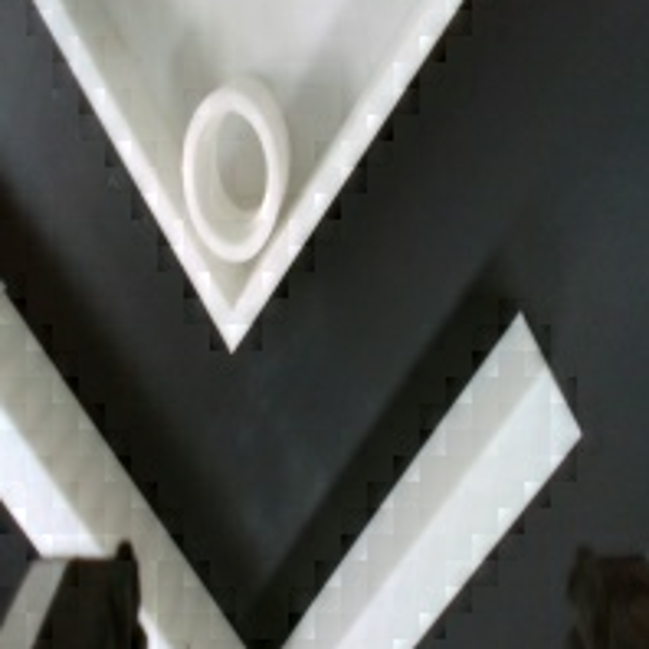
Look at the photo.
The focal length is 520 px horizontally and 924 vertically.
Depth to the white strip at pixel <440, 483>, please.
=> approximately 19.7 cm
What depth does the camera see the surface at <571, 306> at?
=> approximately 20.3 cm
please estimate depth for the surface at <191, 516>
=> approximately 23.1 cm
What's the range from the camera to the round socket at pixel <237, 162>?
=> approximately 19.7 cm
